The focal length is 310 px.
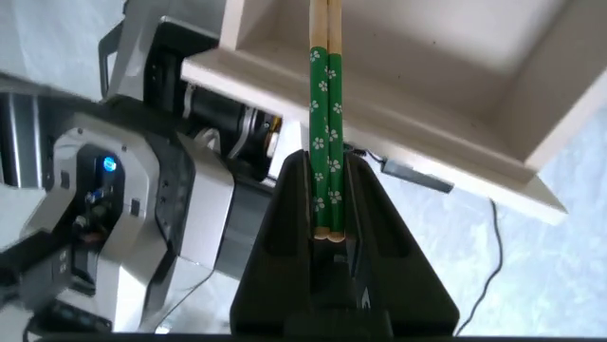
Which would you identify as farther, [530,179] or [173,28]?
[173,28]

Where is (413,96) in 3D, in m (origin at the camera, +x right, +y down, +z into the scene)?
(0.145, -0.095, 0.401)

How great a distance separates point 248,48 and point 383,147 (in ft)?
0.569

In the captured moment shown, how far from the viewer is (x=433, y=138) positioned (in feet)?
1.001

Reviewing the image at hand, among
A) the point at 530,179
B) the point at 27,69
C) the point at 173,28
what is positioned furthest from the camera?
the point at 27,69

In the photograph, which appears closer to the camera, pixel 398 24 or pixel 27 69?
pixel 398 24

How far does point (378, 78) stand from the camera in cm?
40.7

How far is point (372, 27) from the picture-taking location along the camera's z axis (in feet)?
1.239

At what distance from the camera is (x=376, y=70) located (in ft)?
1.323

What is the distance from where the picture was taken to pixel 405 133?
302 millimetres

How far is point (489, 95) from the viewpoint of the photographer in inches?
15.19

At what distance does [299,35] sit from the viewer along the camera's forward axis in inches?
15.74

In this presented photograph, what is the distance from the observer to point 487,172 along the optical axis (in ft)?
0.961

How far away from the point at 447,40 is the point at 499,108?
107 mm

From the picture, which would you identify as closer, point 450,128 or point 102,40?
point 450,128

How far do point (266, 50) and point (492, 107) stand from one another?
0.291 m

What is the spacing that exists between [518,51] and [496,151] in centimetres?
14.0

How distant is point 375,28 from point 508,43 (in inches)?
5.99

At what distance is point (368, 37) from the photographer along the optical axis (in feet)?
1.261

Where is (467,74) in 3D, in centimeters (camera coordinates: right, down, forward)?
(20.4, -11.8, 38.1)

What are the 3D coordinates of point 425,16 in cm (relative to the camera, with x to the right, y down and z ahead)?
(14.4, -17.8, 35.9)

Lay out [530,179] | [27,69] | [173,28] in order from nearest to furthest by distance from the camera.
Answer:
[530,179], [173,28], [27,69]

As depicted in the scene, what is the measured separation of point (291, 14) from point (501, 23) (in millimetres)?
244
